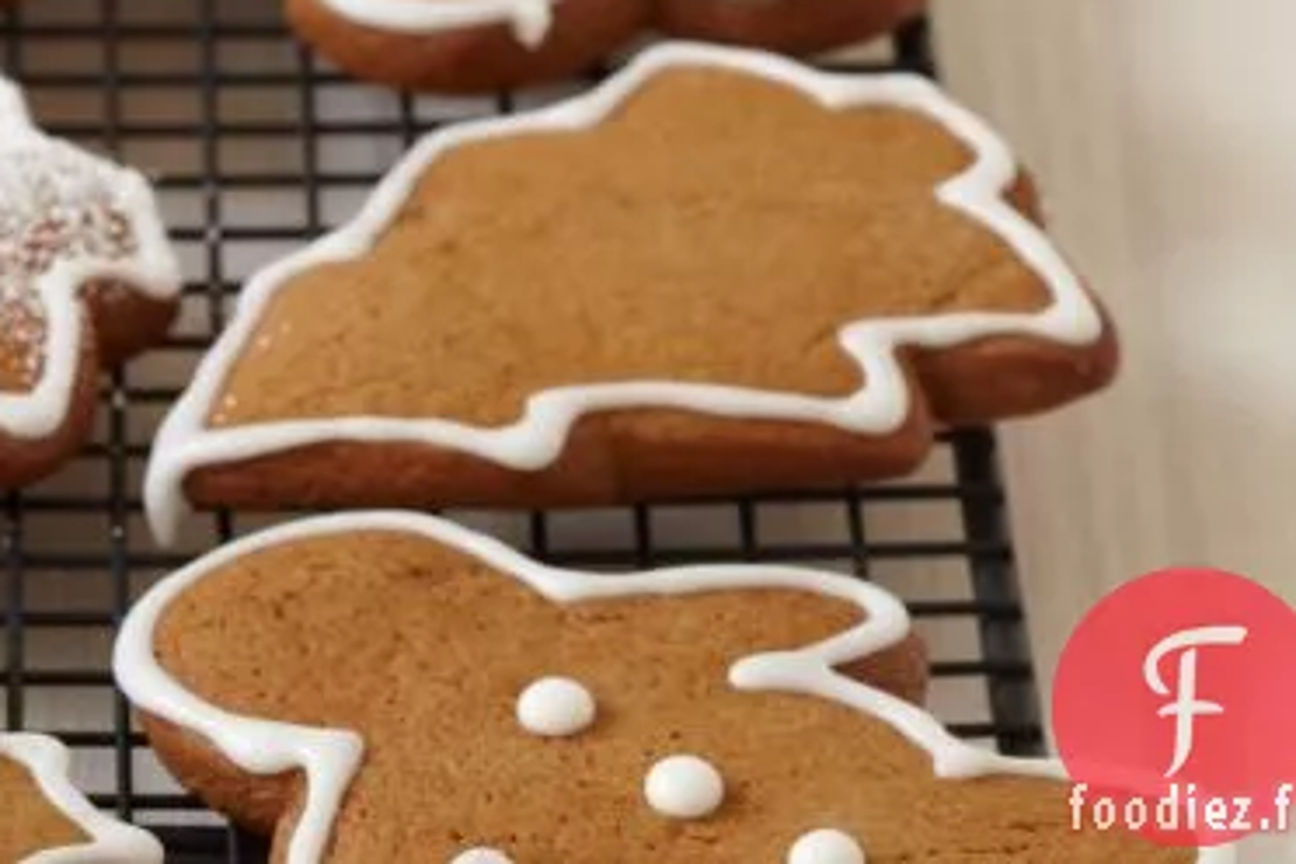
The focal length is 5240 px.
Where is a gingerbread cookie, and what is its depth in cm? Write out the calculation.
Position in the image: (642, 304)
Endpoints: (168, 416), (1039, 235)
Span in the image = sqrt((1039 - 168)^2 + (416 - 235)^2) = 890 px
Physical span: about 9.3 cm
Depth = focal length * physical span / span in the image = 5240 * 9.3 / 890 = 54.8 cm
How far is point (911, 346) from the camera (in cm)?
54.6
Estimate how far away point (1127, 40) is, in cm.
61.9
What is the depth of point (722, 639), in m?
0.518
